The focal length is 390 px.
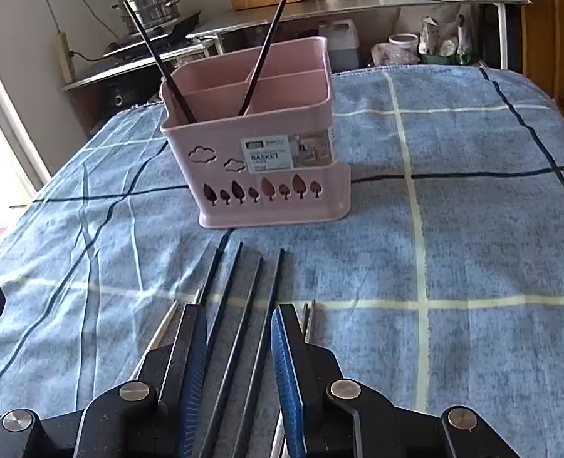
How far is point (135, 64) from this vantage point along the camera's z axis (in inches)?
51.02

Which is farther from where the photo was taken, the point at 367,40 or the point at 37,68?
the point at 367,40

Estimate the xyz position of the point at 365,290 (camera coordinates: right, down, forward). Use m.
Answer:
(0.061, 0.044, 0.273)

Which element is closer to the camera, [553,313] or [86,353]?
[553,313]

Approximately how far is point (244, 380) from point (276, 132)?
0.607 feet

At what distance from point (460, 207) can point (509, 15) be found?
1.255m

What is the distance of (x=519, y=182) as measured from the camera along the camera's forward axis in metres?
0.323

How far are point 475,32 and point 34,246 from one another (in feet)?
5.512

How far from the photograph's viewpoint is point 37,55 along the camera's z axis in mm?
1245

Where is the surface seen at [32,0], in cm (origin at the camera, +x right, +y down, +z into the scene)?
(-101.2, -96.7, 115.3)

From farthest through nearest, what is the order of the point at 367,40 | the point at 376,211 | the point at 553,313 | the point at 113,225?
the point at 367,40
the point at 113,225
the point at 376,211
the point at 553,313

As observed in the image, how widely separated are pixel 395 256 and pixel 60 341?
0.952ft

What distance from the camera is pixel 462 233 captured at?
0.289 m

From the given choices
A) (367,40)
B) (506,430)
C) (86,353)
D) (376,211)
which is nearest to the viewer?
(506,430)

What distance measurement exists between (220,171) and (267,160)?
0.045m

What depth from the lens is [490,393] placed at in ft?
0.624

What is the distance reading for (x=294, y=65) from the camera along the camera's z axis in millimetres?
343

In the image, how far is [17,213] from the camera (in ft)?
6.491

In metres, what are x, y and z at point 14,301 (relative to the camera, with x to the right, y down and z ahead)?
(-0.288, 0.082, 0.341)

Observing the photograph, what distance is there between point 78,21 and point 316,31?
3.590 feet

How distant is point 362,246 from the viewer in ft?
1.003

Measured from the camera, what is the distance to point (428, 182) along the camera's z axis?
1.151 ft
